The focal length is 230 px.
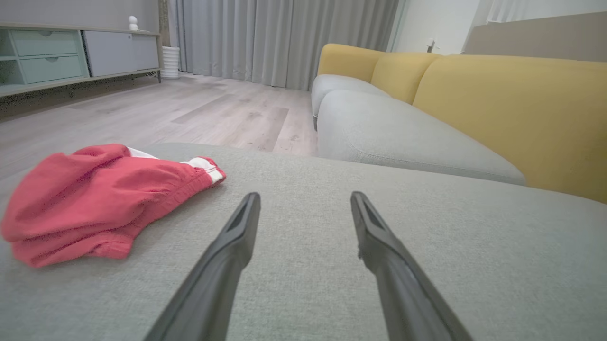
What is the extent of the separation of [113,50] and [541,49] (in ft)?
9.187

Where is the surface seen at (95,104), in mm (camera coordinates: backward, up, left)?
(-1639, 560, 1519)

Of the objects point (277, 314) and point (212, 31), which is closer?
point (277, 314)

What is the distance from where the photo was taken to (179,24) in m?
3.173

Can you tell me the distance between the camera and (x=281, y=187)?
313 millimetres

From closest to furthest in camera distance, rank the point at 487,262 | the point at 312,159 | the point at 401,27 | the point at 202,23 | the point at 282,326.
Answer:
the point at 282,326, the point at 487,262, the point at 312,159, the point at 401,27, the point at 202,23

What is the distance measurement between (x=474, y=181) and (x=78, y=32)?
238.3 centimetres

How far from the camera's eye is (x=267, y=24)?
10.417ft

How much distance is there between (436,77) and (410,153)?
100.7cm

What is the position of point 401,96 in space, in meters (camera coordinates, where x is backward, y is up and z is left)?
(-1.733, 0.633, -0.739)

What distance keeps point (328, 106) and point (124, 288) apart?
3.983 feet

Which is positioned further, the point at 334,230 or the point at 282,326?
the point at 334,230

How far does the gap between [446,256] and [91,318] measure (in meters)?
0.301

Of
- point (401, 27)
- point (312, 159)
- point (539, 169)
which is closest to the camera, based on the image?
point (312, 159)

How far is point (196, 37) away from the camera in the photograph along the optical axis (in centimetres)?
325.6

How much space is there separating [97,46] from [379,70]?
2434 millimetres

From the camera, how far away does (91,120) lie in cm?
137.4

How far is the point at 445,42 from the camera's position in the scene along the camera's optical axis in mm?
1851

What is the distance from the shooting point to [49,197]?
0.573 feet

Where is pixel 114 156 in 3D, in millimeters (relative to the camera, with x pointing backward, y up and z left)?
(-236, 26, 197)

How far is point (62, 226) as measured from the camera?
167mm

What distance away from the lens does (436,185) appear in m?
0.387

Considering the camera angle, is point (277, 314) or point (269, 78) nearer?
point (277, 314)
